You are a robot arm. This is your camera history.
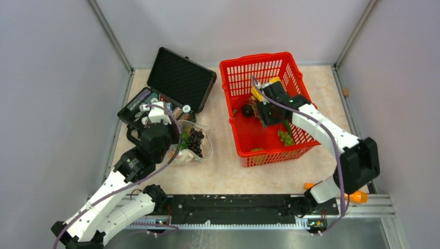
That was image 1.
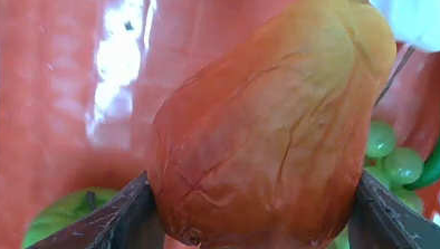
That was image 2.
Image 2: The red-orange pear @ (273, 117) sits eleven centimetres from the camera.
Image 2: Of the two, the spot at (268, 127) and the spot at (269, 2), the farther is the spot at (269, 2).
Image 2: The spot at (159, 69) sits twenty-six centimetres from the camera.
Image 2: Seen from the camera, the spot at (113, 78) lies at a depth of twenty-six centimetres.
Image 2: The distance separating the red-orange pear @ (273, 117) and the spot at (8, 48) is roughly twenty centimetres.
